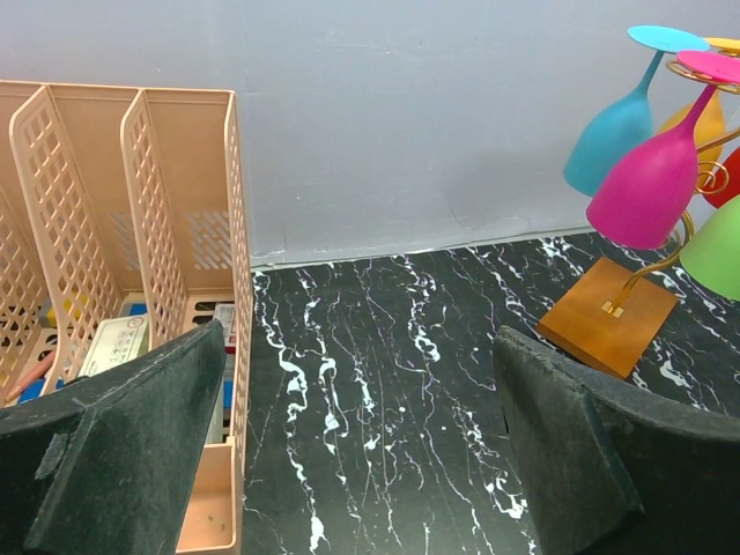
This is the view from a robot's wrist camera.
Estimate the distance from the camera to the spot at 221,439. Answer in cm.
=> Roughly 41.4 cm from the viewpoint.
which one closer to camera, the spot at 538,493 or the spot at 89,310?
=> The spot at 538,493 is in front.
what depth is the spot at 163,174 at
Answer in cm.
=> The camera is 46.6 cm from the spot at 163,174.
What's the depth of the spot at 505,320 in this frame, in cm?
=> Approximately 61.8 cm.
